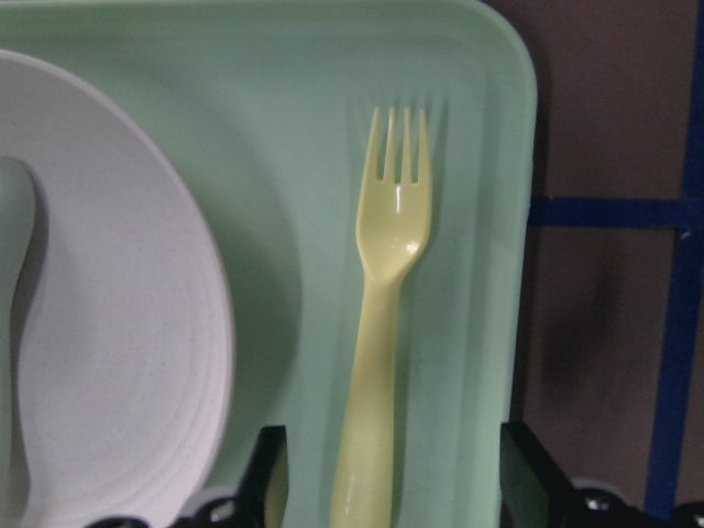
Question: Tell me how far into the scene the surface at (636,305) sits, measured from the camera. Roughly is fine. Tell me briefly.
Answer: I'd say 17 cm.

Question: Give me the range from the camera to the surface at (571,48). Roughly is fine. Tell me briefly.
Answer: Somewhere near 17 cm.

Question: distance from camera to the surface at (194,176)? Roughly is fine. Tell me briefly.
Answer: Roughly 19 cm.

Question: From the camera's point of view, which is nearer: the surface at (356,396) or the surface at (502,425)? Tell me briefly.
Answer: It looks like the surface at (502,425) is nearer.

